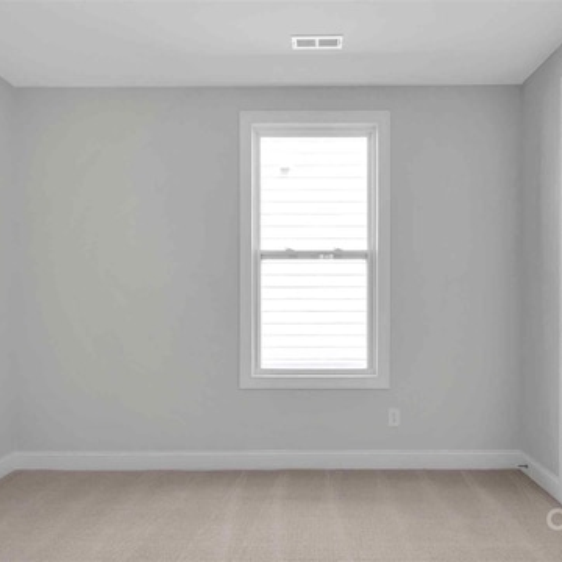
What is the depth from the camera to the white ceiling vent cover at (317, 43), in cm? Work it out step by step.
Edge pixels: (290, 42), (343, 42)
True size parallel to the image plane ≈ 30.5 cm
Size in pixels = 343 − 290 = 53 px
Focal length ≈ 620 px
Depth = focal length × true size / size in pixels = 620 × 30.5 / 53 = 356.8 cm
